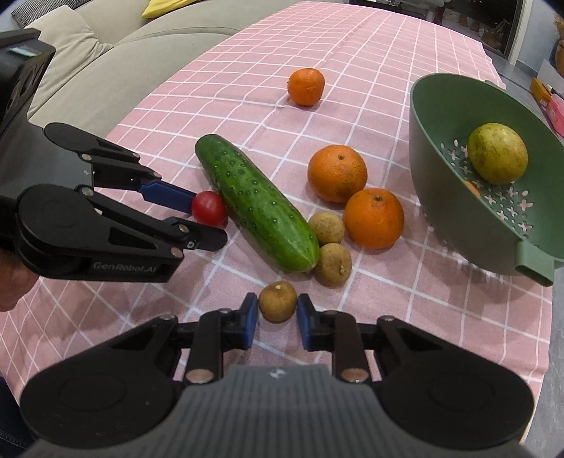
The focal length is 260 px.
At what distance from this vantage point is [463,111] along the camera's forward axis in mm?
196

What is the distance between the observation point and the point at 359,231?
174mm

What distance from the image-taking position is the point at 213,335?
7.9 cm

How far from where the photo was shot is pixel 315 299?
0.174 meters

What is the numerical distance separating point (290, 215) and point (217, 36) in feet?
2.037

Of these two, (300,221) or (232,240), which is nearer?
(300,221)

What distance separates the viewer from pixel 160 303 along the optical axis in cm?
18.3

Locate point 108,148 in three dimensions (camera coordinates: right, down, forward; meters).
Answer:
(-0.123, -0.064, 0.154)

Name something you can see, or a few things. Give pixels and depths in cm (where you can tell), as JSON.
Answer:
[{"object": "orange", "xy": [471, 189]}, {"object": "small brown fruit", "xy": [277, 301], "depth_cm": 15.1}, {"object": "bowl", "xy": [437, 116], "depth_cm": 20.4}]

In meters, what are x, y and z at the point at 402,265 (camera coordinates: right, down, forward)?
(0.092, 0.021, 0.181)

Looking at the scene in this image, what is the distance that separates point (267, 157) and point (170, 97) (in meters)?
0.224

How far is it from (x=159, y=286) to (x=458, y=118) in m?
0.322

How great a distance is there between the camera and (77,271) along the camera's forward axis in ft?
0.307

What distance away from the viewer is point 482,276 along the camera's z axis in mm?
167

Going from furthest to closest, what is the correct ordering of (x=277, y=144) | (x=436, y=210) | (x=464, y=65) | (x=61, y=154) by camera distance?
(x=464, y=65) > (x=277, y=144) > (x=436, y=210) > (x=61, y=154)

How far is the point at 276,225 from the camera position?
16.2 centimetres

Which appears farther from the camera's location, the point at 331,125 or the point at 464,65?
the point at 464,65

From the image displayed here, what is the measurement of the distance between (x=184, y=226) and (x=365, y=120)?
22.3 centimetres
